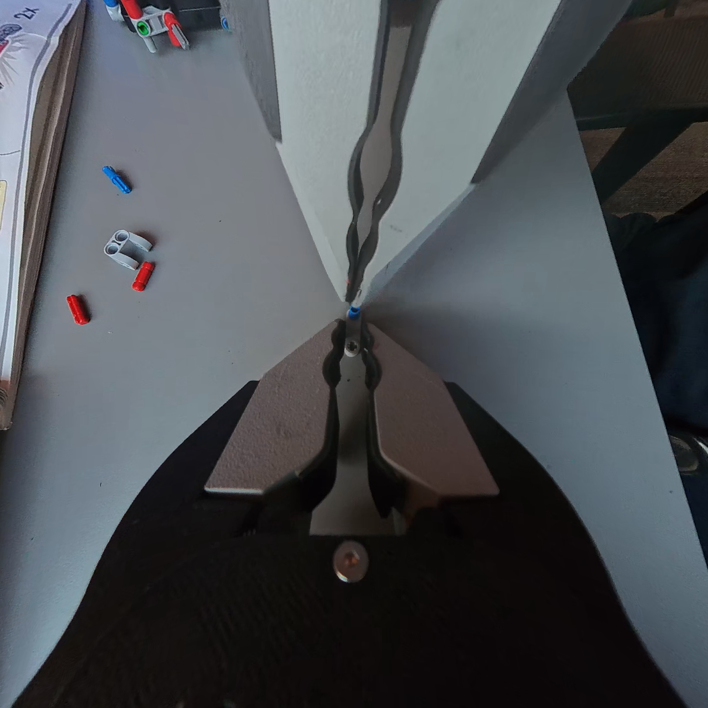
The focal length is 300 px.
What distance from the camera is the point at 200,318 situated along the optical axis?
151 mm

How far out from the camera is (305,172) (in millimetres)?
88

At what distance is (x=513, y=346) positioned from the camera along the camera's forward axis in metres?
0.157

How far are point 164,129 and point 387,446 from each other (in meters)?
0.221

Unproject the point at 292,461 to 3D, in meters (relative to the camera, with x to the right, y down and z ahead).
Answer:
(-0.014, 0.025, 0.070)

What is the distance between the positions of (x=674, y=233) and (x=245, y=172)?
1.045ft

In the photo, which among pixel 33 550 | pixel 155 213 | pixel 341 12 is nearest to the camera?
pixel 341 12

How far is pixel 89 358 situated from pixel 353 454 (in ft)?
0.442

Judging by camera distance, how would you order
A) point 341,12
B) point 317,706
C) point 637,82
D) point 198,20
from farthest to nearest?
point 637,82, point 198,20, point 341,12, point 317,706

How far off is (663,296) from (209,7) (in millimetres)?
344

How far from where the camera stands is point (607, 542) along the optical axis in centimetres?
13.7

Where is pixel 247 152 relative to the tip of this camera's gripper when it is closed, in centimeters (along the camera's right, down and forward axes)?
(-6.3, -10.4, 2.3)

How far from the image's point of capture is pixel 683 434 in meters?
0.176

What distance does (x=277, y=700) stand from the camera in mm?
37

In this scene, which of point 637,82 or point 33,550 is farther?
point 637,82

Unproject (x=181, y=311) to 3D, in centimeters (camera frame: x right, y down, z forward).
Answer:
(-8.8, -2.2, 15.1)

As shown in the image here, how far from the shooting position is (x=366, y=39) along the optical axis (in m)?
0.067

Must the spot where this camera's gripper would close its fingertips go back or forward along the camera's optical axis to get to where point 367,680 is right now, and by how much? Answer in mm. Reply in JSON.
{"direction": "back", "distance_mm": 114}

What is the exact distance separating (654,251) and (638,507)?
0.660 ft

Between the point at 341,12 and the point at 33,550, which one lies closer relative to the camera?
the point at 341,12

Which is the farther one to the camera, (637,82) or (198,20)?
(637,82)

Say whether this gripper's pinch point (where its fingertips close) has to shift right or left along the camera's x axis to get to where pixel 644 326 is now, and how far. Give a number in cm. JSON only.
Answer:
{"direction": "right", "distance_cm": 20.0}

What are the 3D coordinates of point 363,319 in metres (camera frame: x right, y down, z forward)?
(0.005, -0.018, 0.156)

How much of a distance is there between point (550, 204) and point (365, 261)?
14.4 cm

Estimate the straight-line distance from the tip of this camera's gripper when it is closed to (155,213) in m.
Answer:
0.125

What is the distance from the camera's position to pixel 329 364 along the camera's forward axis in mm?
104

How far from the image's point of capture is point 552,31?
0.208 ft
